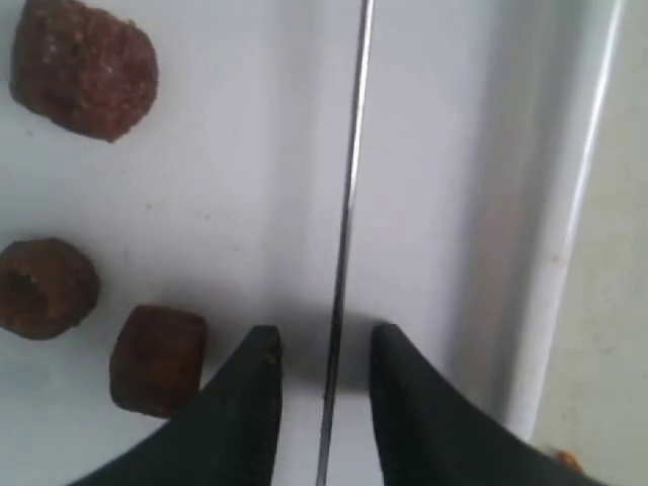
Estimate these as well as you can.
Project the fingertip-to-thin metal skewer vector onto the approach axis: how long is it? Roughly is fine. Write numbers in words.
Five millimetres
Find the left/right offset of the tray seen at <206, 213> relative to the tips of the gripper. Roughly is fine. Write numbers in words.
Left by twenty-nine millimetres
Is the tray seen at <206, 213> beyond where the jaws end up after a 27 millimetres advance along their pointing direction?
Nope
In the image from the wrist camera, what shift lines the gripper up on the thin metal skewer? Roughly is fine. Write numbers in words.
Right by three millimetres; up by ten millimetres
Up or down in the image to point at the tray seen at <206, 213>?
Up
